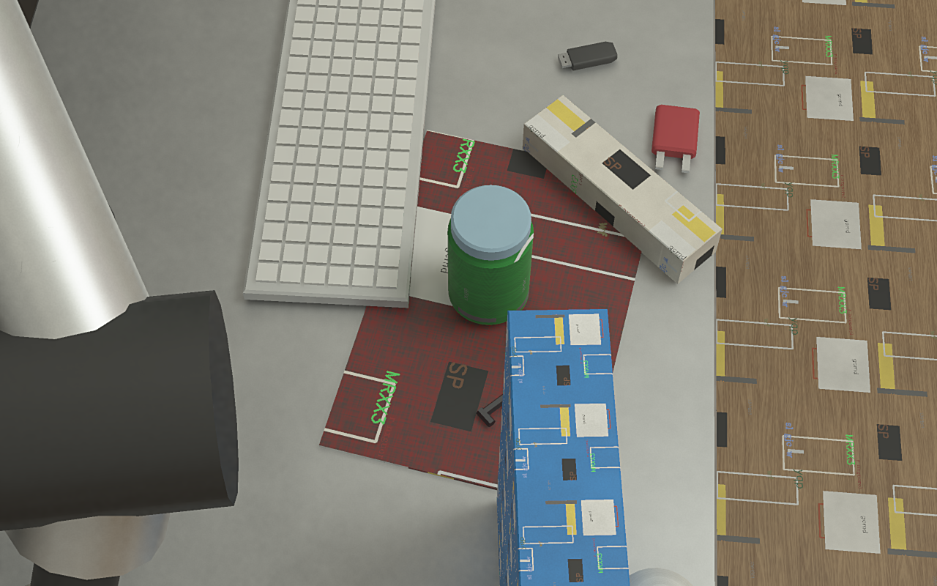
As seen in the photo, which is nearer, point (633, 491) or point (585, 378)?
point (585, 378)

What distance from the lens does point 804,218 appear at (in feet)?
7.210

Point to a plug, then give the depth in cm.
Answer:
[675,134], 124.5 cm

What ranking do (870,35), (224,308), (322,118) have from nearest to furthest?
(224,308)
(322,118)
(870,35)

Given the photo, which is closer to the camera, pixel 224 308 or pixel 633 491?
pixel 633 491

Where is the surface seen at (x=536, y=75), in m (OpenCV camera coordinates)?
(0.060, -0.190, 1.293)

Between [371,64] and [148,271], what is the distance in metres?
0.263

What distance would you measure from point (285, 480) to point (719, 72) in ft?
4.702

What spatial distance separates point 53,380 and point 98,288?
47 millimetres

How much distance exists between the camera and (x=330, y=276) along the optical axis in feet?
3.821

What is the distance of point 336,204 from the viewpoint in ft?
3.948

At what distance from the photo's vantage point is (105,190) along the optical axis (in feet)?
4.030

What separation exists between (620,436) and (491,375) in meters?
0.109

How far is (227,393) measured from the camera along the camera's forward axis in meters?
0.695

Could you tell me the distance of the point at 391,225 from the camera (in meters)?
1.189

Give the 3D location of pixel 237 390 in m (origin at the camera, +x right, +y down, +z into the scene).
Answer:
(-0.177, 0.074, 1.135)

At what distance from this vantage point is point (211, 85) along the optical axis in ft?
4.217

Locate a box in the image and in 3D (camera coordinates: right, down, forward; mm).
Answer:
[621, 188], at (123, -84, 1189)

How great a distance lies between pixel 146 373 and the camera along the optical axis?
63.2 centimetres
